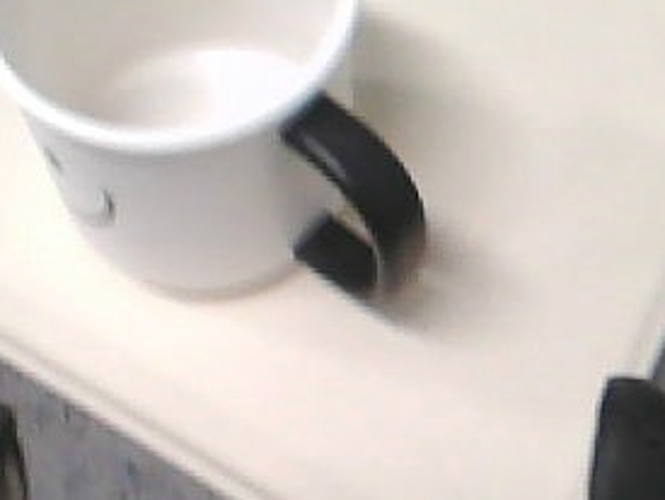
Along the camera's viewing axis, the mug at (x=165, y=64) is 15.0 in out.
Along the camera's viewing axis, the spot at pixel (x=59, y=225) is 14.0 in out.
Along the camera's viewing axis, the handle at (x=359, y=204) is 11.2 in out.
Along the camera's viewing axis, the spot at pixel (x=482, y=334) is 13.2 in out.
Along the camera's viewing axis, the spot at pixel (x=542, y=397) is 12.8 in out.
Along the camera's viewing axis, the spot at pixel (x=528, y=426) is 12.7 in out.
